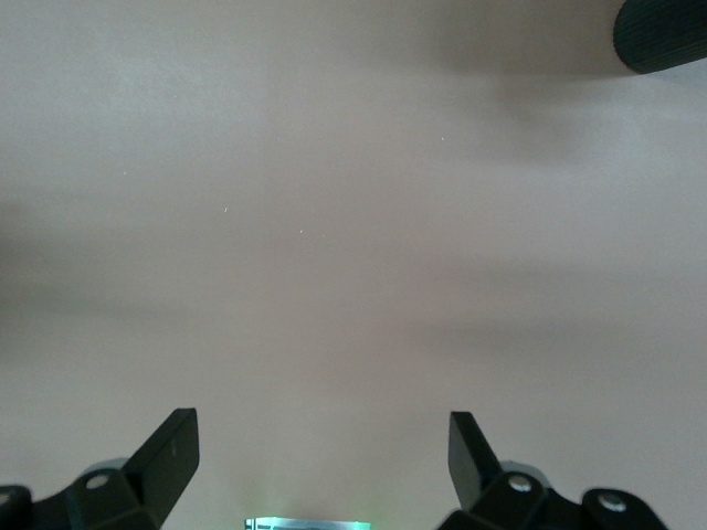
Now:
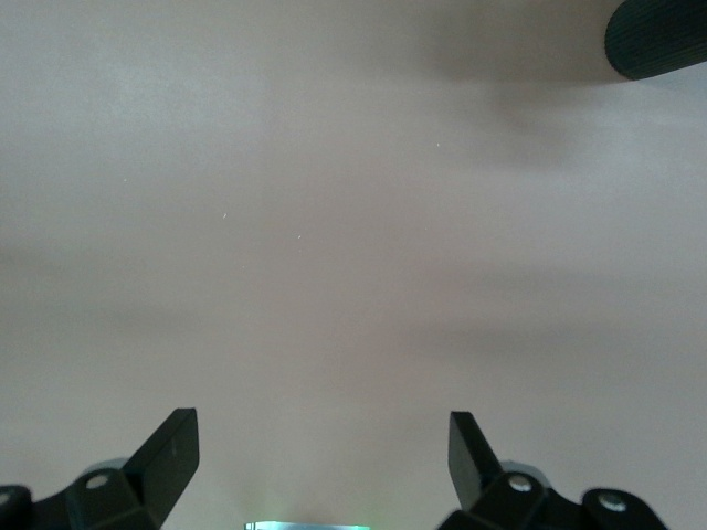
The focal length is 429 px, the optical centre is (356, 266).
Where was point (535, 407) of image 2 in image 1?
[538, 405]
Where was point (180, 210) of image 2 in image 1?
[181, 204]
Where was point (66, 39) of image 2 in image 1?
[65, 28]
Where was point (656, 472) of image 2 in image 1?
[659, 470]
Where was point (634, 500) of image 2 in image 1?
on the gripper
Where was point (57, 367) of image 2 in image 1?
[56, 362]
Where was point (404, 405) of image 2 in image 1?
[406, 402]
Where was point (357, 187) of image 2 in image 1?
[360, 181]
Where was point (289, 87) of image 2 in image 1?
[292, 79]
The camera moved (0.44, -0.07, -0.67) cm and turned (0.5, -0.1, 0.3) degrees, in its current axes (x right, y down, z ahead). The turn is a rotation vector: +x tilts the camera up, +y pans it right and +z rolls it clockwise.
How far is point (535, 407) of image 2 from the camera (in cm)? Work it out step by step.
In image 1: (538, 405)
Lens distortion: small
Without the rotation = (538, 405) rotated by (-0.5, 0.1, -0.3) degrees = (540, 408)
Parallax in x = 540 - 535 = 5 px, too small to triangulate
Depth ≈ 62.4 cm
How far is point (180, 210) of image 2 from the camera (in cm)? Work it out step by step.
In image 1: (181, 204)
Lens distortion: small
Without the rotation = (181, 204) rotated by (-0.5, 0.1, -0.3) degrees = (182, 209)
Parallax in x = 182 - 180 = 2 px, too small to triangulate
Depth ≈ 54.6 cm
